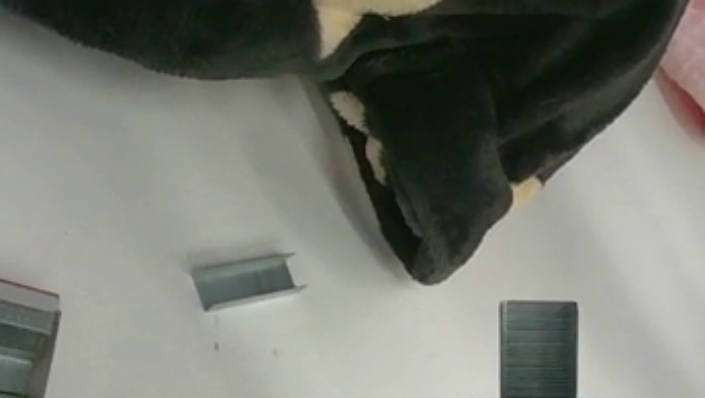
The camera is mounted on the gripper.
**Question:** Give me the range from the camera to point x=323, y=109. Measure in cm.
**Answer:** About 36.5 cm.

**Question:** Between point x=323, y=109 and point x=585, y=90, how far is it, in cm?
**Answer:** They're about 10.9 cm apart.

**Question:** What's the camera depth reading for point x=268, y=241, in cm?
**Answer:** Roughly 32.3 cm.

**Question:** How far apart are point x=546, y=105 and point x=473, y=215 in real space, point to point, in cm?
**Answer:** They're about 4.6 cm apart.

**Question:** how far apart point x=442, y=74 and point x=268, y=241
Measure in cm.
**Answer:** My estimate is 8.4 cm.

